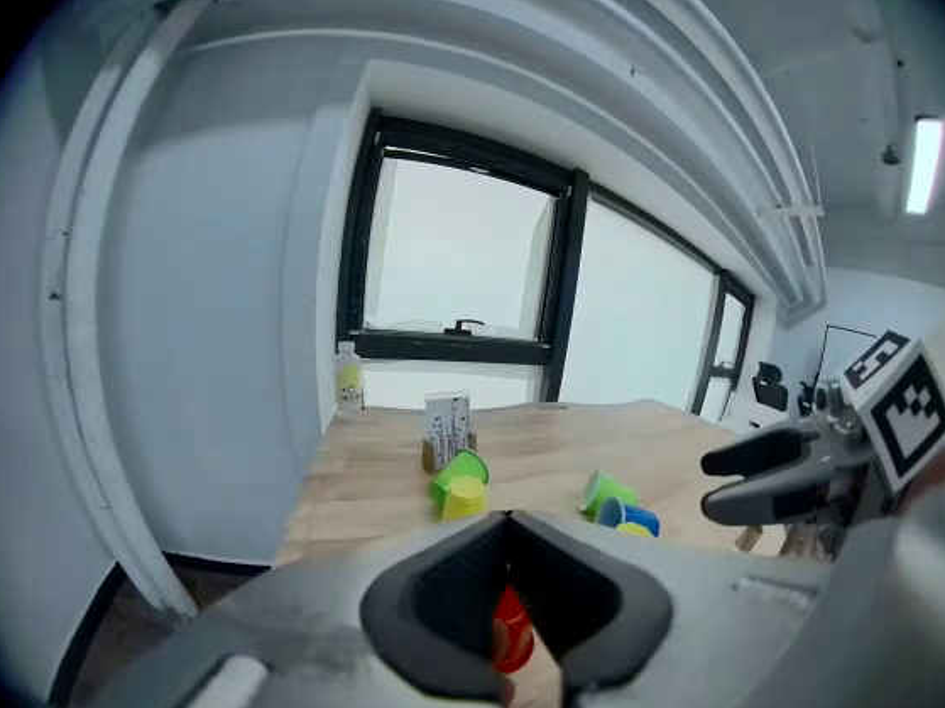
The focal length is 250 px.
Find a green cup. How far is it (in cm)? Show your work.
Location: (467, 463)
Edges: (431, 492), (482, 459)
Apparent size = sqrt((482 - 431)^2 + (492 - 459)^2) = 61 px
Actual size: about 9.3 cm
Distance = focal length * actual size / apparent size = 250 * 9.3 / 61 = 38.1 cm
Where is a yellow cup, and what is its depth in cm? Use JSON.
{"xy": [467, 497], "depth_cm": 29.1}
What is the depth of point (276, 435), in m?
0.578
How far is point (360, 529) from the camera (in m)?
0.293
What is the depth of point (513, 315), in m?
1.149
